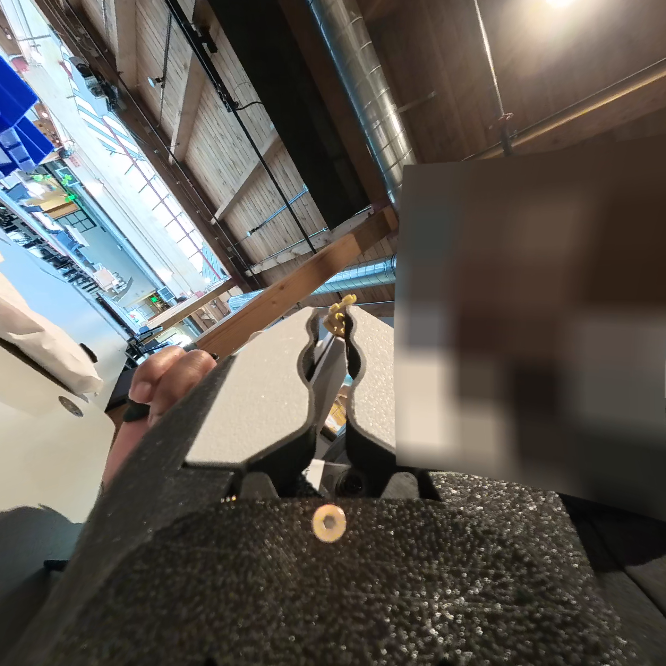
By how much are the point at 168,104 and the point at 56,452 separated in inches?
238.96

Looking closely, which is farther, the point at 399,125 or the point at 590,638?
the point at 399,125

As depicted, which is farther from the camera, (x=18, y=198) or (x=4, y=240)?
(x=18, y=198)

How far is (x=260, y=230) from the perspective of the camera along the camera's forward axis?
499.7 centimetres

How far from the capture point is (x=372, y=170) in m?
2.195

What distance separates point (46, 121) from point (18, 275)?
627.3 centimetres

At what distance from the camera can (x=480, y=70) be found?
1841 mm

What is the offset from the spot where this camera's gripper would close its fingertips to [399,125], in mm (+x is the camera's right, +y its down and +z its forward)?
(416, -1288, 1603)

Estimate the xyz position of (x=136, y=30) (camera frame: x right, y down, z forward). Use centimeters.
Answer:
(-275.1, -423.7, 391.2)

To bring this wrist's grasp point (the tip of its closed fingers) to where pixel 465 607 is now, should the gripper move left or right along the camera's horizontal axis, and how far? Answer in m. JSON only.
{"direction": "right", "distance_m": 0.020}

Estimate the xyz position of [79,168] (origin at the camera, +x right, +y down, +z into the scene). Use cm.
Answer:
(-443.7, -288.6, 490.0)

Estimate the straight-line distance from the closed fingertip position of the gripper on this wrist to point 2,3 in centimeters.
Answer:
766.1

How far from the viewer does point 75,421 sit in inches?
12.55

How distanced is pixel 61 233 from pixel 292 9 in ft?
15.260

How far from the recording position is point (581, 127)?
146.6 cm

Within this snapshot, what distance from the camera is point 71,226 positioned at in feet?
15.035

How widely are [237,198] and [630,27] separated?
4766 mm

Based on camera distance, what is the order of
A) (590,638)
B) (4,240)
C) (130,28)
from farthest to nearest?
(130,28) > (4,240) > (590,638)

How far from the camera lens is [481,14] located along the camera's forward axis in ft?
5.486

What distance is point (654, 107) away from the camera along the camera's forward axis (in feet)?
4.180

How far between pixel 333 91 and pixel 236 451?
2.681 meters

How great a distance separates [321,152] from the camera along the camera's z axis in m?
2.109

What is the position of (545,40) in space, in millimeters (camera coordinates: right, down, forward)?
(1194, -1640, 1568)

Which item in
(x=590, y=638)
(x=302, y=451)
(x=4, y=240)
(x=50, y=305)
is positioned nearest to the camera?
(x=590, y=638)

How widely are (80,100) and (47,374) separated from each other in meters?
6.978

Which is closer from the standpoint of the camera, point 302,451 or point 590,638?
point 590,638

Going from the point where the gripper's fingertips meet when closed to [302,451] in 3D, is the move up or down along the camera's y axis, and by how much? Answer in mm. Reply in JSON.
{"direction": "down", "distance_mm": 41}
